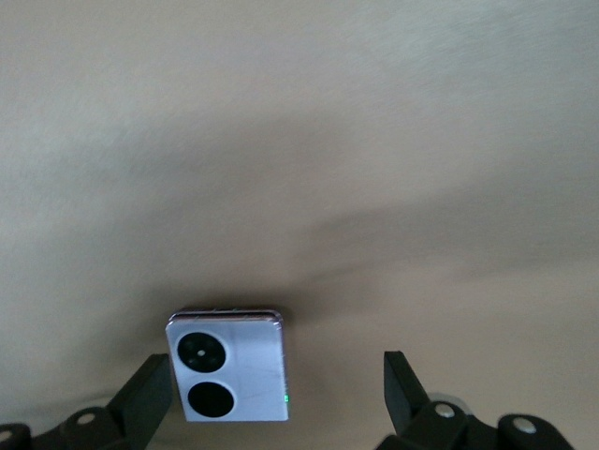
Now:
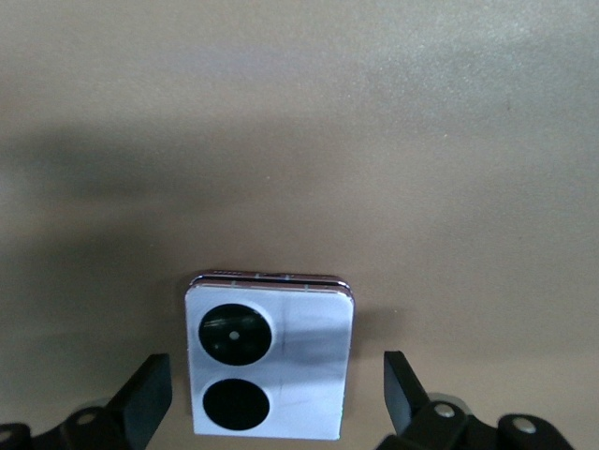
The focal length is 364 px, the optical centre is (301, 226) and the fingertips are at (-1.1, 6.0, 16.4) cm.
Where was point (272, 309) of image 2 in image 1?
[224, 334]
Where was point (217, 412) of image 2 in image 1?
[199, 406]
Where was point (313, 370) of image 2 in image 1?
[259, 373]
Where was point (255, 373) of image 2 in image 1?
[220, 377]
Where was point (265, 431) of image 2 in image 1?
[234, 417]
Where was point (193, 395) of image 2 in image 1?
[181, 394]
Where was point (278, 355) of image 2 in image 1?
[233, 364]
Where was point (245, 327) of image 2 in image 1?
[208, 347]
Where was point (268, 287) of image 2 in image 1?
[220, 319]
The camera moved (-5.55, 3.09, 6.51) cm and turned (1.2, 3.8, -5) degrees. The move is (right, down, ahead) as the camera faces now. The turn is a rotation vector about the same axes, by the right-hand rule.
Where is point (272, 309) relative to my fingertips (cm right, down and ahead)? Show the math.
In image 1: (224, 334)
Lens distortion: small
With the camera's turn undone = (224, 334) rotated by (-1.2, -3.8, 5) degrees = (188, 336)
Shift in x = 188 - 272 = -84 px
Pixels from centre = 188 - 301 = -113 px
Depth = (focal length × move right - pixels from centre × move ahead) / shift = (364 × (-5.55) - (-113) × 6.51) / (-84) = (-2020.2 - (-735.63)) / (-84) = -1284.57 / (-84) = 15.3 cm
Right of the camera = (x - centre x) × depth / focal length = (272 - 301) × 15.3 / 364 = -1.2 cm
Down from the camera = (y - centre y) × depth / focal length = (309 - 226) × 15.3 / 364 = 3.5 cm
From the fingertips = (right, down, depth) - fingertips = (-1.2, 3.5, 15.3) - (-1.1, 6.0, 16.4) = (-0.1, -2.5, -1.1) cm
Would the fingertips close on that exact spot? no
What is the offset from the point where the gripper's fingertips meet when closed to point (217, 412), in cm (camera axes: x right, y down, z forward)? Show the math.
In image 1: (199, 406)
Lens distortion: small
With the camera's turn undone = (199, 406) rotated by (-1.2, -3.8, 5) degrees = (155, 409)
Shift in x = 155 - 217 = -62 px
Pixels from centre = 155 - 301 = -146 px
Depth = (focal length × move right - pixels from centre × move ahead) / shift = (364 × (-5.55) - (-146) × 6.51) / (-62) = (-2020.2 - (-950.46)) / (-62) = -1069.74 / (-62) = 17.3 cm
Right of the camera ≈ -4.0 cm
Down from the camera ≈ 9.0 cm
From the fingertips = (right, down, depth) - fingertips = (-4.0, 9.0, 17.3) - (-1.1, 6.0, 16.4) = (-2.9, 3.0, 0.9) cm
Would the fingertips close on that exact spot? no
